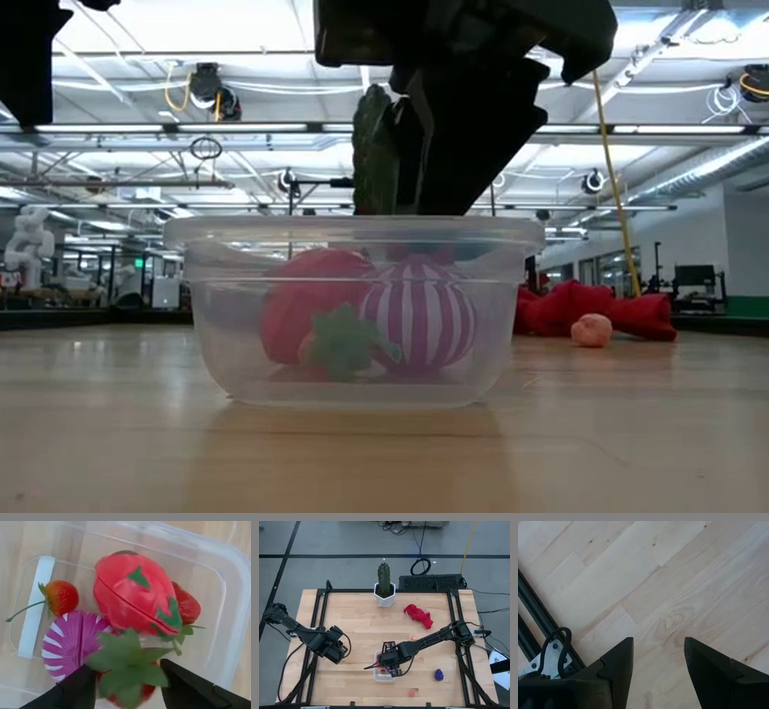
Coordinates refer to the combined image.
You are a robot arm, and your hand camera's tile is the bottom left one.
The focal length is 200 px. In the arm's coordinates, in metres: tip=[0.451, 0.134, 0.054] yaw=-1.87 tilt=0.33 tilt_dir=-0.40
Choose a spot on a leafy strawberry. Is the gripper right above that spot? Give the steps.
Leafy strawberry: pixel (122, 675)
Going straight down, the gripper lands at: (127, 667)
Error right in the image ≈ -0.004 m
Error up in the image ≈ 0.000 m
Image right, in the arm's axes = (cos(yaw), sin(yaw)) = (cos(-1.87), sin(-1.87)) = (-0.295, -0.956)
Image up, in the arm's axes = (-sin(yaw), cos(yaw)) = (0.956, -0.295)
Move = error right × image right + error up × image up = -0.004 × (-0.295, -0.956) + 0.000 × (0.956, -0.295) = (0.001, 0.004) m
New position = tip + move = (0.451, 0.134) + (0.001, 0.004) = (0.452, 0.138) m
Distance to move = √(0.001² + 0.004²) = 0.004 m
Lined up (within 0.02 m)? 0.004 < 0.02, so yes
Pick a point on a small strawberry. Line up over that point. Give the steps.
Small strawberry: pixel (60, 594)
Going straight down, the gripper lands at: (127, 667)
Error right in the image ≈ -0.042 m
Error up in the image ≈ 0.044 m
Image right, in the arm's axes = (cos(yaw), sin(yaw)) = (cos(-1.87), sin(-1.87)) = (-0.295, -0.956)
Image up, in the arm's axes = (-sin(yaw), cos(yaw)) = (0.956, -0.295)
Move = error right × image right + error up × image up = -0.042 × (-0.295, -0.956) + 0.044 × (0.956, -0.295) = (0.054, 0.027) m
New position = tip + move = (0.451, 0.134) + (0.054, 0.027) = (0.505, 0.161) m
Distance to move = √(0.054² + 0.027²) = 0.060 m
Lined up already (within 0.02 m)? 0.060 ≥ 0.02, so no
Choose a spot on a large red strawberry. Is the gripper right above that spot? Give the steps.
Large red strawberry: pixel (135, 586)
Going straight down, the gripper lands at: (127, 667)
Error right in the image ≈ 0.004 m
Error up in the image ≈ 0.043 m
Image right, in the arm's axes = (cos(yaw), sin(yaw)) = (cos(-1.87), sin(-1.87)) = (-0.295, -0.956)
Image up, in the arm's axes = (-sin(yaw), cos(yaw)) = (0.956, -0.295)
Move = error right × image right + error up × image up = 0.004 × (-0.295, -0.956) + 0.043 × (0.956, -0.295) = (0.040, -0.017) m
New position = tip + move = (0.451, 0.134) + (0.040, -0.017) = (0.491, 0.117) m
Distance to move = √(0.040² + (-0.017)²) = 0.043 m
Lined up (within 0.02 m)? 0.043 ≥ 0.02, so no
